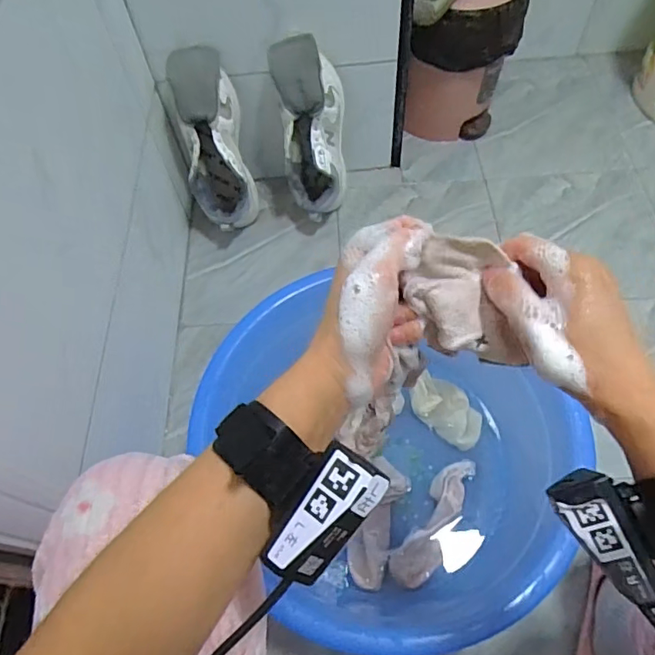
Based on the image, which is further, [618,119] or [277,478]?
[618,119]

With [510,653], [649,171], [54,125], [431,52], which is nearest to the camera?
[54,125]

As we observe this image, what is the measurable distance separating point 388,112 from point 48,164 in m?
0.70

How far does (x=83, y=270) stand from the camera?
578mm

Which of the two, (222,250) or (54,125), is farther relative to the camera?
(222,250)

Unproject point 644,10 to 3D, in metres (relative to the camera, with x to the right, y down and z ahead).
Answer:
(0.711, -0.711, 1.162)

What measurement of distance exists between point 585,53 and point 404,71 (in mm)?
653

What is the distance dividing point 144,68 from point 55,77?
0.33 m

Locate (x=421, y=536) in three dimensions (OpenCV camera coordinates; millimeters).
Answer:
(127, 283, 702)

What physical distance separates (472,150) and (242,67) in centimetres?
50.4

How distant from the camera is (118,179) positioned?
69.6 cm

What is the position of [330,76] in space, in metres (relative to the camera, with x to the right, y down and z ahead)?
(0.004, -0.414, 0.856)

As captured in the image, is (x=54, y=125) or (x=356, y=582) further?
(x=356, y=582)

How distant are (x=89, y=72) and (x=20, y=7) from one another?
137 mm

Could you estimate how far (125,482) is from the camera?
320mm

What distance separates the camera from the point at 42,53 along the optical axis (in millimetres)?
518

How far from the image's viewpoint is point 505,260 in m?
0.31

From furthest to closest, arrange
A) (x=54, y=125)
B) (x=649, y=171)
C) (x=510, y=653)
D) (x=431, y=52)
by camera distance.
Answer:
(x=649, y=171), (x=431, y=52), (x=510, y=653), (x=54, y=125)

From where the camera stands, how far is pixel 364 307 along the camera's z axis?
0.907ft

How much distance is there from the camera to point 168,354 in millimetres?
864

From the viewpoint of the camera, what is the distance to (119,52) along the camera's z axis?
0.74 metres

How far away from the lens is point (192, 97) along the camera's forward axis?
0.82 m

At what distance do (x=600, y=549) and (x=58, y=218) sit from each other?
1.773 ft
